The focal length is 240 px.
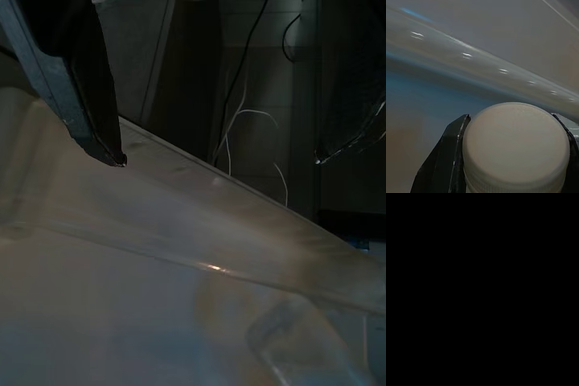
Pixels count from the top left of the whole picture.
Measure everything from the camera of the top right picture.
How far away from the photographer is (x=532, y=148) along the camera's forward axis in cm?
7.6

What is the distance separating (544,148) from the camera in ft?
0.248

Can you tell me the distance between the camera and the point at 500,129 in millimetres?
81

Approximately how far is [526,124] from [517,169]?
0.016 metres

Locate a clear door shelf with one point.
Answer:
[480,63]

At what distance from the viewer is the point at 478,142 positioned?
78 millimetres

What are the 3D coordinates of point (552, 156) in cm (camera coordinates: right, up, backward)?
(2.2, -1.9, -7.4)

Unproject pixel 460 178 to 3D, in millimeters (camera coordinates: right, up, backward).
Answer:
(-7, -25, -74)

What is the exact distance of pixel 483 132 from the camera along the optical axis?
0.081 meters

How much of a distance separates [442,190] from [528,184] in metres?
0.025

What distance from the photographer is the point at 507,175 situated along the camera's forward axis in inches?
2.79

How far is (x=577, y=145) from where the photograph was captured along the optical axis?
0.249 ft

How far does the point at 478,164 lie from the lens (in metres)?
0.074

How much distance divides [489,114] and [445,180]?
2.8 centimetres
